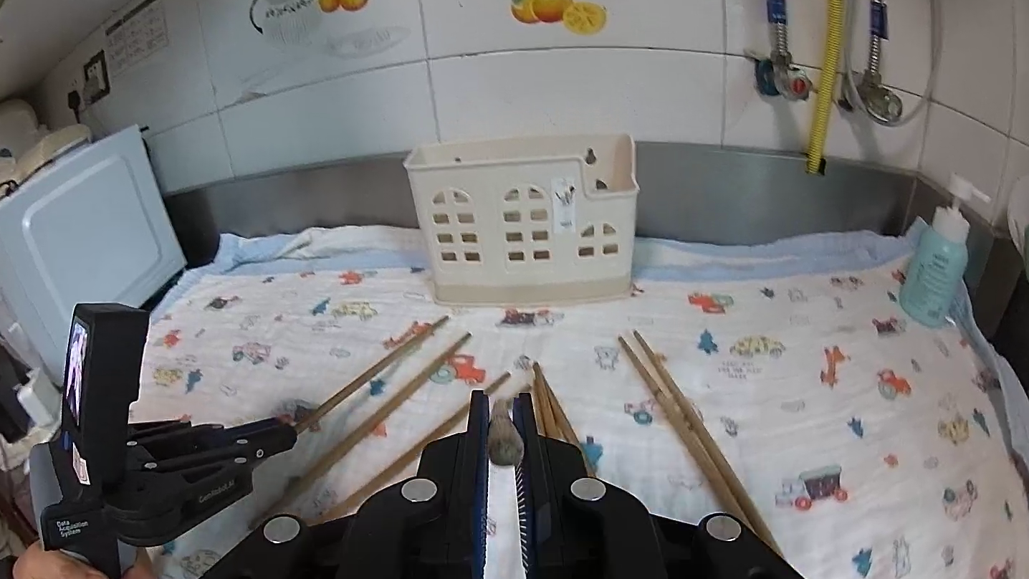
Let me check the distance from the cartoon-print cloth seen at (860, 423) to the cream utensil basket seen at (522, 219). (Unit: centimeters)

32.5

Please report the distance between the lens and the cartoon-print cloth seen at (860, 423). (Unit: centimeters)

23.7

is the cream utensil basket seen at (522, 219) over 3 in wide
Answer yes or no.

yes

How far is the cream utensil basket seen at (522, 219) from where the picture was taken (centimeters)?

36.4

